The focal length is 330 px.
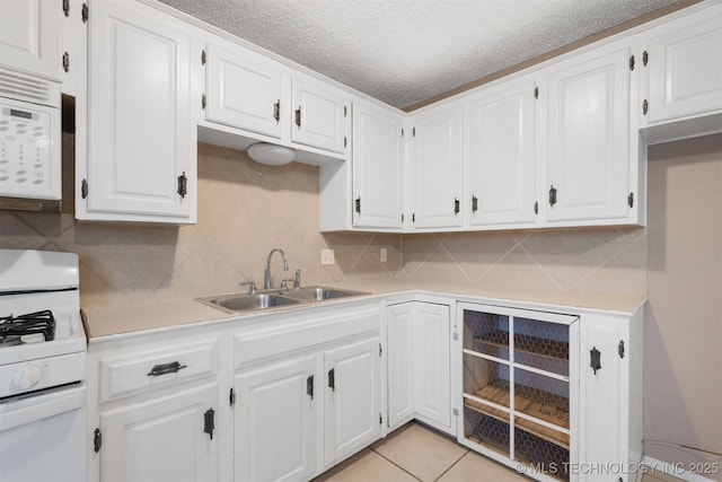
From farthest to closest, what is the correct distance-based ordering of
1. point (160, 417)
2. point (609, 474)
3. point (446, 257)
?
point (446, 257)
point (609, 474)
point (160, 417)

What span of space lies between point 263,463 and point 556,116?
7.48 ft

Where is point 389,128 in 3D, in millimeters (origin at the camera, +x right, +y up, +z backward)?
(213, 836, -2455)

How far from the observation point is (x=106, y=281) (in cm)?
157

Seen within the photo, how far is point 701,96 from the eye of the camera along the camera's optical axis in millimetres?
1449

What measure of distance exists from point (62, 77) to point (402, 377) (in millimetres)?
2161

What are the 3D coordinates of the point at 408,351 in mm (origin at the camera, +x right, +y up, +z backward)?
(306, -706, -2117)

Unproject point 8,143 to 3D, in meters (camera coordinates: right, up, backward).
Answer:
(-1.11, 0.31, -1.05)

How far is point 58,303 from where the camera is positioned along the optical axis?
128cm

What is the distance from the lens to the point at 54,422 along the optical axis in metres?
0.87

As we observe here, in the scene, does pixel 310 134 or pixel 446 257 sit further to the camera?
pixel 446 257

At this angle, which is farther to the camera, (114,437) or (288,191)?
(288,191)

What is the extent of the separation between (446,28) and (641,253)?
1631 mm

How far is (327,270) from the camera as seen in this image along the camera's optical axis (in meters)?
2.47

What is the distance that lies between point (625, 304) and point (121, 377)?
6.97 ft

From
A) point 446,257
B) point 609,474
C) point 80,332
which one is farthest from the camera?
point 446,257

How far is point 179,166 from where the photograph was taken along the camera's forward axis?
151 centimetres

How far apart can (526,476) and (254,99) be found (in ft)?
7.84

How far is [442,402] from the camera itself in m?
1.99

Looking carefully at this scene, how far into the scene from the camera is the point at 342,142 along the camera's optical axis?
2156 mm

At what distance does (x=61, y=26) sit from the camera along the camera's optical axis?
120cm

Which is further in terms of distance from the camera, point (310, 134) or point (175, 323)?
point (310, 134)

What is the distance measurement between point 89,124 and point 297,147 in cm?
94
